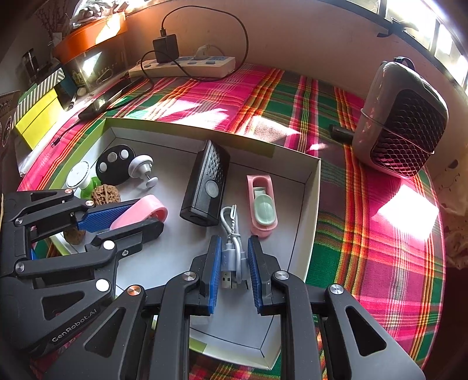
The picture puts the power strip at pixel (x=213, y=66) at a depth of twenty-six centimetres.
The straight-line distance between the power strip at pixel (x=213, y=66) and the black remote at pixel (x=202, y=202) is twenty-eight centimetres.
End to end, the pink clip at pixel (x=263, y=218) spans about five centimetres.
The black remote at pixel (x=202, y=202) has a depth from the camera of twelve centimetres.
